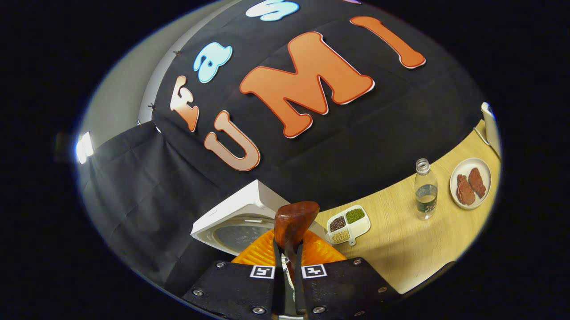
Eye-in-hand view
Query: Is the camera more than 700 millimeters away from the divided dish @ (348,224)? Yes or no?
Result: No.
Query: What's the distance to pixel (374,92) from the camera position? Use a full sentence.
Result: From where the picture was taken, pixel (374,92) is about 311 millimeters away.
Query: Who's farther from the camera here, pixel (333,119) or pixel (287,222)? Use a full sentence.
Result: In terms of distance to the camera, between pixel (333,119) and pixel (287,222) the larger belongs to pixel (333,119).
